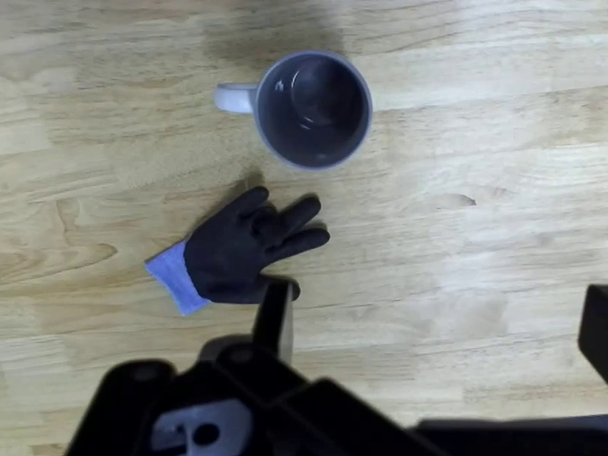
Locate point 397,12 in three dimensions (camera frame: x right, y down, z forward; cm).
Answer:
(8.2, -18.8, 47.3)

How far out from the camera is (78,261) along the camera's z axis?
0.588m

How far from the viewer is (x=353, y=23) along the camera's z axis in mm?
479

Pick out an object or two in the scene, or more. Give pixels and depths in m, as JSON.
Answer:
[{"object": "handle", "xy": [234, 98], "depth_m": 0.409}, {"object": "dark glove", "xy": [229, 261], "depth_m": 0.554}, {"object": "tabletop", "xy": [601, 229], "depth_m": 0.527}, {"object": "mug", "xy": [313, 111], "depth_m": 0.501}]

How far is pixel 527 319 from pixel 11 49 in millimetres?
573

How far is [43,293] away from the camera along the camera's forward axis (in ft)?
1.984

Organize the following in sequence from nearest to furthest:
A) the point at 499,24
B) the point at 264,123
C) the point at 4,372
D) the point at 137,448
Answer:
the point at 137,448 → the point at 264,123 → the point at 499,24 → the point at 4,372

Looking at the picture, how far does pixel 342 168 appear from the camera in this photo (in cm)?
52.7

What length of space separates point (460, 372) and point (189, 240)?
33.4 centimetres

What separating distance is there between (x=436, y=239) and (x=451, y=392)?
195 mm

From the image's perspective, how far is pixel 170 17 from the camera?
1.612 feet

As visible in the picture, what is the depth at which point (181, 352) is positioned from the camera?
0.619 metres

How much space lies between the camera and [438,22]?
472 mm

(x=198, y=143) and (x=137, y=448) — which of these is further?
(x=198, y=143)

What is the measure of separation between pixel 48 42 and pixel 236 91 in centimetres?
21.7

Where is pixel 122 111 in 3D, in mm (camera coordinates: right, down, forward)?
(-170, -110, 525)

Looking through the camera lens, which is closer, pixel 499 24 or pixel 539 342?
pixel 499 24

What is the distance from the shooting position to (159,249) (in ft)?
1.884
